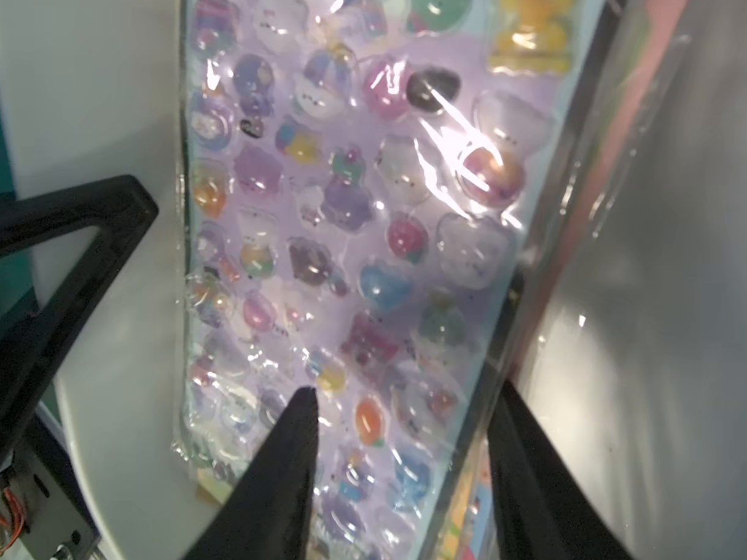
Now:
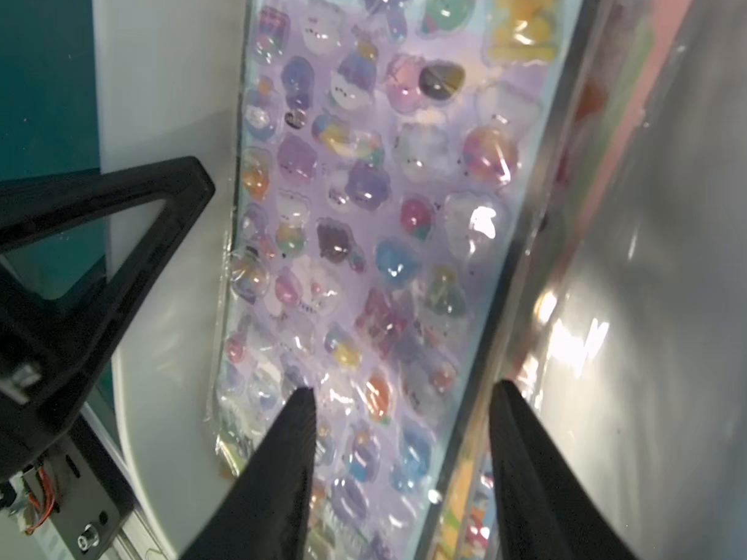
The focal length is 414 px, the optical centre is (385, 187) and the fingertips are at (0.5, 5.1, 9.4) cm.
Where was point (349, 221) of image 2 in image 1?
[326, 243]
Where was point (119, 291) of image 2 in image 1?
[45, 332]
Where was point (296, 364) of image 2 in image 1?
[273, 389]
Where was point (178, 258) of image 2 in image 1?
[120, 283]
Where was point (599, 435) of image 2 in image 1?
[589, 452]
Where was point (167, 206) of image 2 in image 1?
[100, 232]
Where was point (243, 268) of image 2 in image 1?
[203, 291]
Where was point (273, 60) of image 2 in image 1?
[221, 59]
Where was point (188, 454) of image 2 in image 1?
[157, 479]
